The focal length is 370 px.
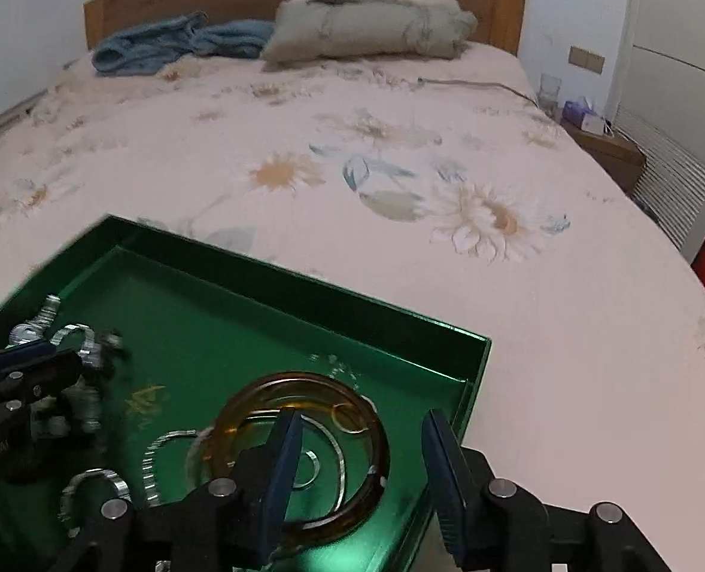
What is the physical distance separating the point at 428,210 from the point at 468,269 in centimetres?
7.9

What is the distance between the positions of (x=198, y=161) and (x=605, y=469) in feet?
1.525

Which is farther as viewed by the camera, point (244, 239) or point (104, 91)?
point (104, 91)

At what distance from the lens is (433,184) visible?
345mm

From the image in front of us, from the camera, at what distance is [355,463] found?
14.5 cm

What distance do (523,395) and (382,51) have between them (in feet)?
2.993

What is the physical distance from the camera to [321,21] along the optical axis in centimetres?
75.7

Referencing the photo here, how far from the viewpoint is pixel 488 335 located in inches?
7.94

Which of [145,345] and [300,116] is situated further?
[300,116]

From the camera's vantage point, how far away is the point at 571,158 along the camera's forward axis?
0.469 m

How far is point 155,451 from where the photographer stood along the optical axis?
0.469 ft

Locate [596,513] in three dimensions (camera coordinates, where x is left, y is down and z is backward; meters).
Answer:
(-0.057, 0.051, -0.059)

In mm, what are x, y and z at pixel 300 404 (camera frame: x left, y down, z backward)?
(24, 54, -162)

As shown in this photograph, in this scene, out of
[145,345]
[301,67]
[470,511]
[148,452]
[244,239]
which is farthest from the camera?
[301,67]

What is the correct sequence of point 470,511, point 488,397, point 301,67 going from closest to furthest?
point 470,511 < point 488,397 < point 301,67

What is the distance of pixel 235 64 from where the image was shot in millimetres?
918

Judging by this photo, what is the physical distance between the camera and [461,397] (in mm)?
168

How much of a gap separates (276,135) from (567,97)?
1.308m

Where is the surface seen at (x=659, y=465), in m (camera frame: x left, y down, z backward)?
(-0.164, 0.091, -0.127)

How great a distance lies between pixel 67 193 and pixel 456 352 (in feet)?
1.573

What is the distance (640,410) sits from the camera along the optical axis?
15.5 centimetres

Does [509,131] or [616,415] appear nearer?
[616,415]

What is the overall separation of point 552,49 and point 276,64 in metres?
1.071
